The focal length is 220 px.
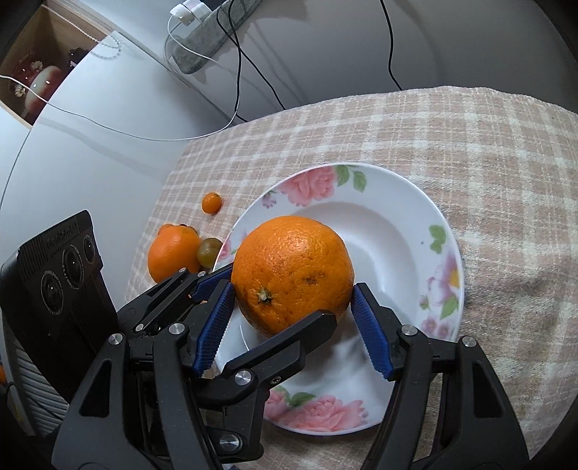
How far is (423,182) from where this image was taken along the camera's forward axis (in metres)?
0.142

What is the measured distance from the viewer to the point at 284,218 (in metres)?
0.125

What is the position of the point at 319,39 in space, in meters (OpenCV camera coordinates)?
(0.049, -0.316, 0.271)

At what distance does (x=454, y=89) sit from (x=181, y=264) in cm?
34.3

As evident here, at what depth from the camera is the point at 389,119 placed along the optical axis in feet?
0.593

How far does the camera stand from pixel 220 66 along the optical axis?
0.383 meters

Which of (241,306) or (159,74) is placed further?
(159,74)

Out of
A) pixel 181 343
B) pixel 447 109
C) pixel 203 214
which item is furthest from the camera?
pixel 203 214

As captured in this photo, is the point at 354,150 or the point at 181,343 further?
the point at 354,150

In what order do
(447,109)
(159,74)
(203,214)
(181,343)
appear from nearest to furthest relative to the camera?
(181,343)
(447,109)
(203,214)
(159,74)

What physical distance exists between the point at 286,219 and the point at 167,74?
0.569m

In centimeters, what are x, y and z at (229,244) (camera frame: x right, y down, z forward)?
(-5.2, 1.4, 18.5)

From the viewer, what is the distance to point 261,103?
48.0 cm

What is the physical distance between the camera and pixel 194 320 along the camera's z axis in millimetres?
80

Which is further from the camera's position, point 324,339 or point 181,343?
point 324,339

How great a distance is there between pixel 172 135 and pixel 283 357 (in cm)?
55.5

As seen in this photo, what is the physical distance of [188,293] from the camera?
137 mm

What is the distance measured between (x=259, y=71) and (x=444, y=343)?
0.507 metres

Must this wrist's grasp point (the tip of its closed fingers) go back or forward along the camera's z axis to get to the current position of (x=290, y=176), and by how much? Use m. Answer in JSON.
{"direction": "forward", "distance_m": 0.044}

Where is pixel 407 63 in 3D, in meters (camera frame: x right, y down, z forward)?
(0.191, -0.270, 0.250)

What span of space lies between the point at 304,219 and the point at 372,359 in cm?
8.0

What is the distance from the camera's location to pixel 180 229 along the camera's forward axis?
0.750 ft

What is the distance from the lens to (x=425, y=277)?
0.100m

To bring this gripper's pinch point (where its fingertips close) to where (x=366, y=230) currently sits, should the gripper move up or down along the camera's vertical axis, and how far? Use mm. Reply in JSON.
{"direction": "up", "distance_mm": 35}

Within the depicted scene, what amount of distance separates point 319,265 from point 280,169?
160mm

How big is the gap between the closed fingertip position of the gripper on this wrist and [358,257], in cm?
5.1

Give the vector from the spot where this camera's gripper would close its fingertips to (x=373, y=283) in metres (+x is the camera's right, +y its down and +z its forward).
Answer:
(0.052, -0.001, 0.003)
